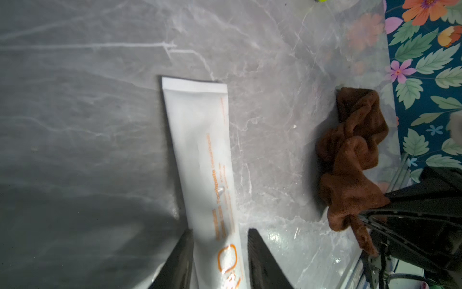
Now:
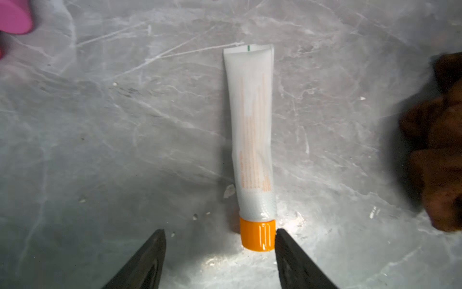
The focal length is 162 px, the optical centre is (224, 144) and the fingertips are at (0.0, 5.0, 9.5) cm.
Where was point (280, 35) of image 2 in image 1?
[225, 42]
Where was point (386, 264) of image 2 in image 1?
[301, 272]
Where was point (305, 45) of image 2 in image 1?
[251, 62]
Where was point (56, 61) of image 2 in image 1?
out of view
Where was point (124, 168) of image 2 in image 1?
out of view
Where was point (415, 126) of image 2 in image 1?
[326, 153]
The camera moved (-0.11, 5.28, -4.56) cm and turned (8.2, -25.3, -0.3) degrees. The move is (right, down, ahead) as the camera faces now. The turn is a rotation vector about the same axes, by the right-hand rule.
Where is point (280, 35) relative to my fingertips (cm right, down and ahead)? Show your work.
Match in image 1: (225, 42)
Lens distortion: small
With the camera's turn undone = (225, 42) rotated by (-8.2, 25.3, 0.3) degrees = (299, 64)
Parallax in y = 64 - 35 = 29 px
Pixels from centre = 64 - 144 = -80 px
Depth = (focal length * move down - pixels from centre * move ahead) / parallax = (162 * 5.28 - (-80) * (-4.56)) / 29 = (855.36 - 364.8) / 29 = 490.56 / 29 = 16.9 cm
Right of the camera ~ 5.9 cm
Down from the camera ~ -10.8 cm
Offset = (right, down, depth) - fingertips = (5.9, -10.8, 16.9) - (0.0, 5.0, 9.5) = (5.9, -15.8, 7.4) cm
Is that point where the fingertips would close? no
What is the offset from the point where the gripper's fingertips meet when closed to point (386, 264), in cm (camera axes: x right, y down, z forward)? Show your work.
Match in image 1: (301, 272)
Lens distortion: small
With the camera's turn undone = (301, 272) rotated by (-8.2, 25.3, 0.3) degrees = (454, 396)
Parallax in y = 396 - 264 = 132 px
Pixels from centre = 396 - 144 = 252 px
Depth = (focal length * move down - pixels from centre * move ahead) / parallax = (162 * 5.28 - 252 * (-4.56)) / 132 = (855.36 - (-1149.12)) / 132 = 2004.48 / 132 = 15.2 cm
Right of the camera ~ 15.4 cm
Down from the camera ~ 10.6 cm
Offset = (right, down, depth) - fingertips = (15.4, 10.6, 15.2) - (0.0, 5.0, 9.5) = (15.4, 5.6, 5.7) cm
Is that point where the fingertips would close? no
